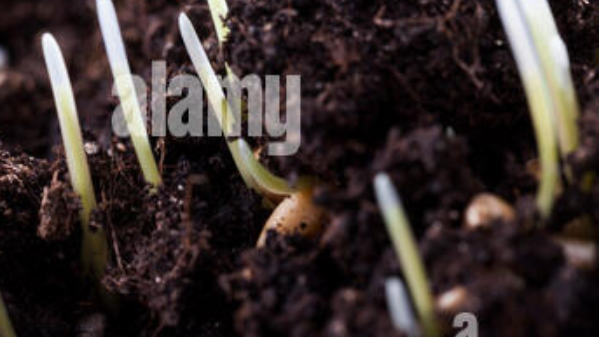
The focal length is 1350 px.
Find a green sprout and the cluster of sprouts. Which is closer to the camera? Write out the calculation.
Green sprout: at (75, 158), depth ≈ 18.1 cm
Cluster of sprouts: at (540, 74), depth ≈ 15.2 cm
Depths: 15.2 < 18.1
Closer: cluster of sprouts
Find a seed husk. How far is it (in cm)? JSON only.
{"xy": [488, 212], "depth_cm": 15.4}
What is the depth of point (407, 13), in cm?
16.8
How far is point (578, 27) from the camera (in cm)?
17.5
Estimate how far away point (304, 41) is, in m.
0.169
